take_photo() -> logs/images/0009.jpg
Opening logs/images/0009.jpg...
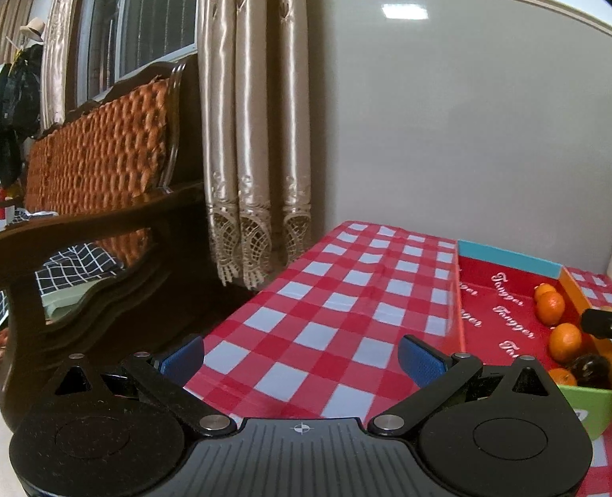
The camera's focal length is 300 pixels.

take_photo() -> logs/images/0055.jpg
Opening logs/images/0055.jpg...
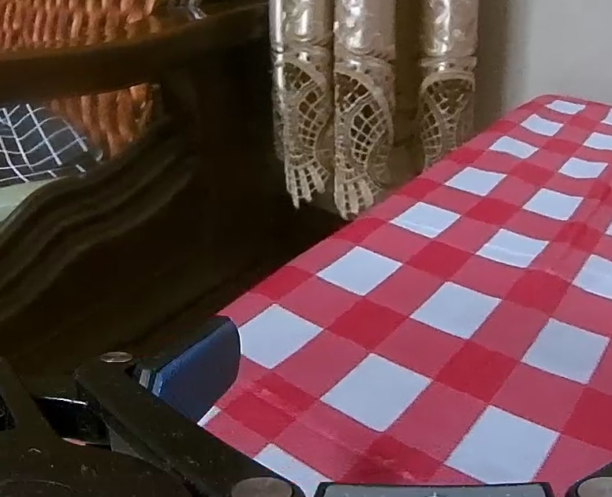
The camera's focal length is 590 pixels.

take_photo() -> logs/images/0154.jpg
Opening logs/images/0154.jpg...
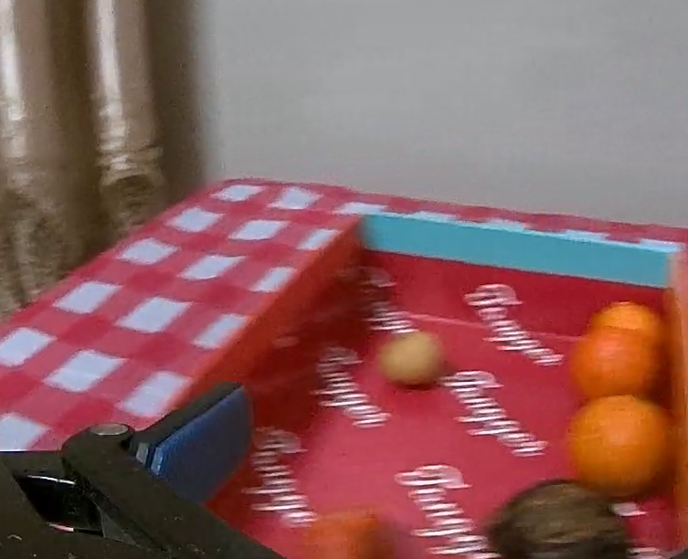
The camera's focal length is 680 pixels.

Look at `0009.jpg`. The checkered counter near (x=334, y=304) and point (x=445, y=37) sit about 536 millimeters from each other.
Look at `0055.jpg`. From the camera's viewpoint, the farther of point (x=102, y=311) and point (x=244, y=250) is point (x=244, y=250).
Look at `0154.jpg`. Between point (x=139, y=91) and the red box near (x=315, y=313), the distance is 374 millimeters.
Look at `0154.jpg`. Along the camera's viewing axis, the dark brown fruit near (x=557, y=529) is 194 millimeters out.
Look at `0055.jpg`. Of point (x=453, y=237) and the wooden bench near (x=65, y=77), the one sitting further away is the wooden bench near (x=65, y=77).
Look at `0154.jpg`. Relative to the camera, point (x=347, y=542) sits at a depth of 206 millimeters.
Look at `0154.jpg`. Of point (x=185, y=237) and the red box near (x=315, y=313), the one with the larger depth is point (x=185, y=237).
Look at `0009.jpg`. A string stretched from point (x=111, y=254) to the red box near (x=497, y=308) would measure 849 millimeters.
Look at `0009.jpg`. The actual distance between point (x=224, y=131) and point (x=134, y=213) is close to 226 millimeters.
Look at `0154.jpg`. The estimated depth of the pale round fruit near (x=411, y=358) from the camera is 302 millimeters.
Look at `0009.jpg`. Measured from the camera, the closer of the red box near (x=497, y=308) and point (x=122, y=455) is point (x=122, y=455).
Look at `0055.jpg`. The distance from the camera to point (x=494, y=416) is 211 millimeters.
